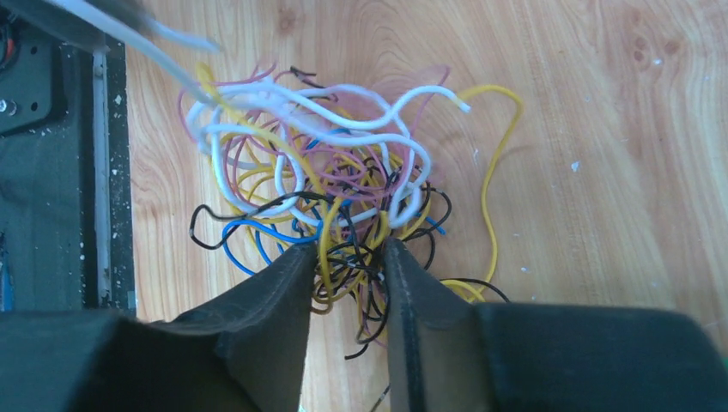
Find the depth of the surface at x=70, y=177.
About 0.236m
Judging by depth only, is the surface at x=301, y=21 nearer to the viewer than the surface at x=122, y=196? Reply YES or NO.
YES
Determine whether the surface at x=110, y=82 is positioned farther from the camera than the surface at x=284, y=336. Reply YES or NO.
YES
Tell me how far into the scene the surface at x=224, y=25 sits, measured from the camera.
About 0.214m
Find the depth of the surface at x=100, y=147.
About 0.242m
